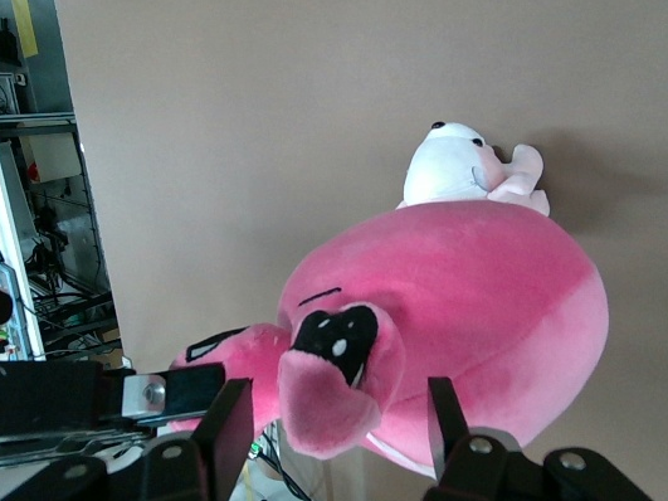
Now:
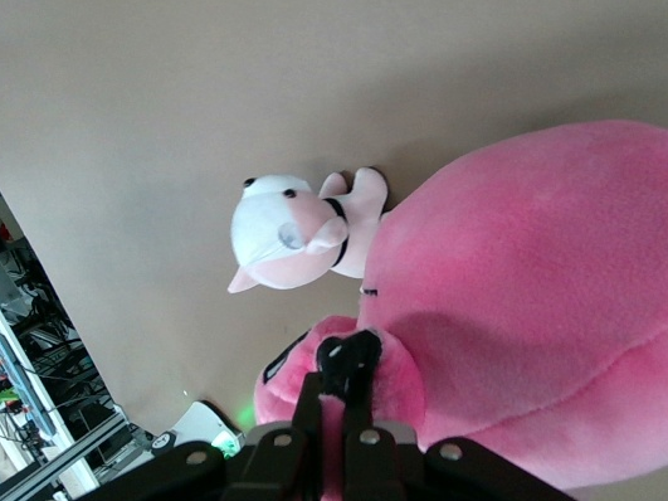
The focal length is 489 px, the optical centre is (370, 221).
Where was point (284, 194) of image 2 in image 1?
[473, 141]
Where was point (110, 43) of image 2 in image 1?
out of view
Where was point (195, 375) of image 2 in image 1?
hidden
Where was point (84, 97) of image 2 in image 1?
[216, 39]
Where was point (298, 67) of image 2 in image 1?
[479, 40]
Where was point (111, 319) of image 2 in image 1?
[156, 265]
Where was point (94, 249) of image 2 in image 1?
[165, 192]
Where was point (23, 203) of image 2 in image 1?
[97, 135]
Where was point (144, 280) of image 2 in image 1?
[213, 229]
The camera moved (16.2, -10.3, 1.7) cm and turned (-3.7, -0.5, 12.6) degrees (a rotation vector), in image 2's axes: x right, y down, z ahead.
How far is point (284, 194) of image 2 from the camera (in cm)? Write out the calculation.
Same point in image 1: (473, 141)
Lens distortion: small
Corrected for the turn = (473, 141) rotated by (3.7, 0.5, -12.6) degrees = (455, 87)
Shift in x = 455 - 284 = 171 px
Pixels from centre = 455 - 370 = 85 px
Depth = (focal length × move right - pixels from centre × move ahead) / shift = (489 × 16.2 - 85 × 1.7) / 171 = (7921.8 - 144.5) / 171 = 7777.3 / 171 = 45.5 cm
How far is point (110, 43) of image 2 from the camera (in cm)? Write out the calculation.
Same point in image 1: out of view, so can't triangulate
Depth by eye ≈ 75.0 cm
